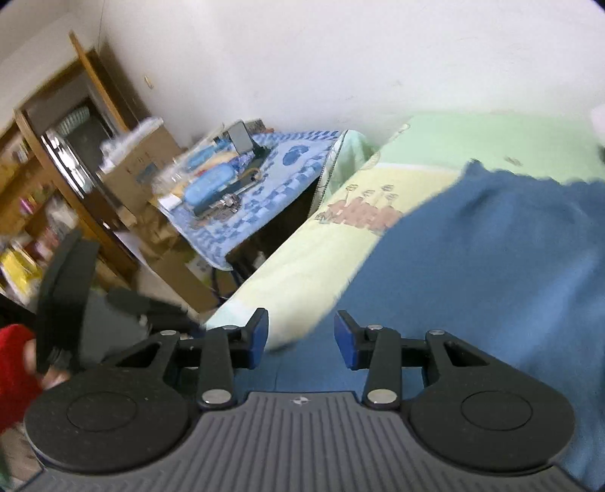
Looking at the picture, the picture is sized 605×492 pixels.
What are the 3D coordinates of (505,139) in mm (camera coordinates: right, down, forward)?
(340, -182, 360)

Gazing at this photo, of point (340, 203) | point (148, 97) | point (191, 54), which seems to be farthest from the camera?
point (148, 97)

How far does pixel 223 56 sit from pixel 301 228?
777 mm

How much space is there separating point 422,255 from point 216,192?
565 mm

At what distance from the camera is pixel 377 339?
0.282 feet

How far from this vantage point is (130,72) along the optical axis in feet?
4.12

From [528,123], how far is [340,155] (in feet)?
1.36

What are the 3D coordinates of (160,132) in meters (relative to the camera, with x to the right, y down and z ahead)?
(-0.603, -0.478, 0.998)

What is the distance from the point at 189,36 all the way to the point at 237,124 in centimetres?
54.8

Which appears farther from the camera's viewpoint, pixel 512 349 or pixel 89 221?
pixel 89 221

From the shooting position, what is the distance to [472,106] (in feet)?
1.46

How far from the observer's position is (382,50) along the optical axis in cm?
48.1

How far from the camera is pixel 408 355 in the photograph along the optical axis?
0.269ft

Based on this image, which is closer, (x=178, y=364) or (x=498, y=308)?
(x=178, y=364)

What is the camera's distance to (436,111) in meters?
0.51

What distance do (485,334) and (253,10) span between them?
34.01 inches

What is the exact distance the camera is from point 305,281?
1.099ft

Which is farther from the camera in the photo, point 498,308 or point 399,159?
point 399,159

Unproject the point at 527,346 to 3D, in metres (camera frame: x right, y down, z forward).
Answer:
(0.178, 0.080, 0.161)

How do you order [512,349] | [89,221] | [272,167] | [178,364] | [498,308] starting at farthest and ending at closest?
[89,221] → [272,167] → [498,308] → [512,349] → [178,364]

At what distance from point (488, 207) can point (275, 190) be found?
0.41 meters

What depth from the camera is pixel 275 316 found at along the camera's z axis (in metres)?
0.31

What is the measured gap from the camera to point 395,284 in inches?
10.49
